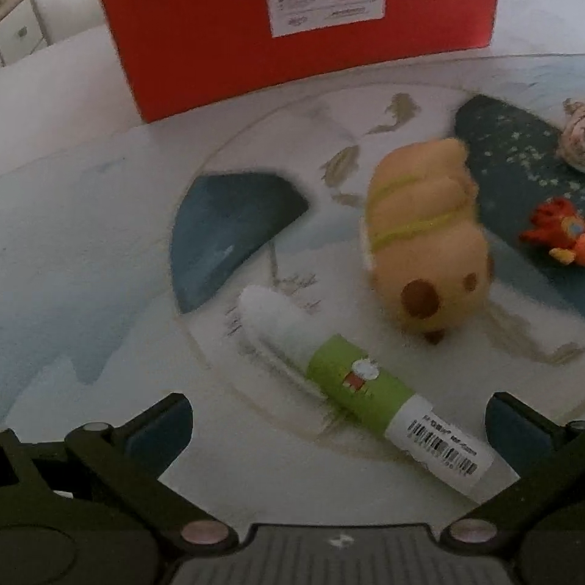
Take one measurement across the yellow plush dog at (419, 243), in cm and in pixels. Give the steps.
Physical size ≈ 4.6 cm
Opposite edges: (364, 254), (483, 231)
Apparent size = √((483 - 364)² + (254 - 231)²) = 121 px
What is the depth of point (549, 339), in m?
0.173
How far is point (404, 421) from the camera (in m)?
0.145
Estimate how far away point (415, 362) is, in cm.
17.3
